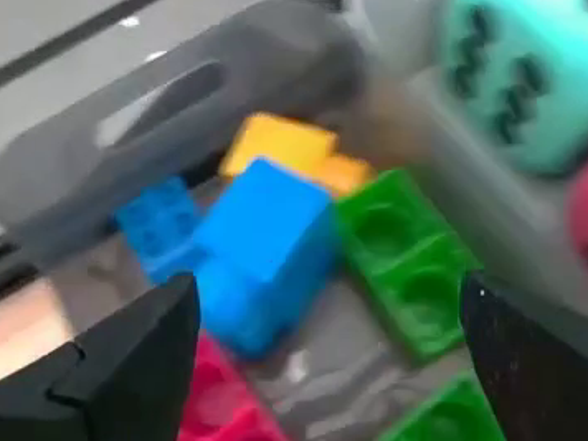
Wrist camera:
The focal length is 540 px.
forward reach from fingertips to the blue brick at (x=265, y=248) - 6.1 cm
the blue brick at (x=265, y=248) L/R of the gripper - Left
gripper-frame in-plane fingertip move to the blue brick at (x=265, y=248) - Left by 1.4 cm, down by 2.0 cm
